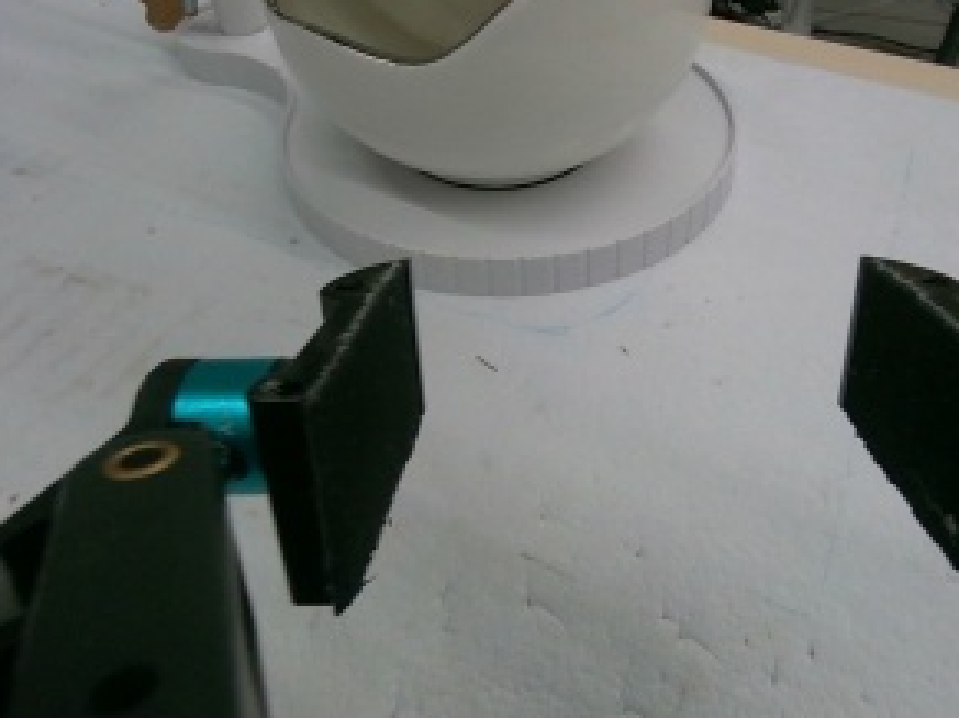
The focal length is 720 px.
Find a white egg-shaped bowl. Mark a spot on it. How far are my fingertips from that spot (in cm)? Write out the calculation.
Where the fingertips would meet: pixel (632, 390), depth ≈ 11.2 cm
White egg-shaped bowl: pixel (505, 110), depth ≈ 19.1 cm
Forward = object depth - fingertip depth = 19.1 - 11.2 = 7.9 cm
Right of the fingertips ≈ -2.7 cm
Down from the fingertips ≈ -7.0 cm
Distance = √(forward² + right² + down²) = √(7.9² + (-2.7)² + (-7.0)²) = 10.9 cm
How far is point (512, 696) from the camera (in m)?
0.144
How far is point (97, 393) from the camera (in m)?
0.194
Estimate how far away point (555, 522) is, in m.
0.171
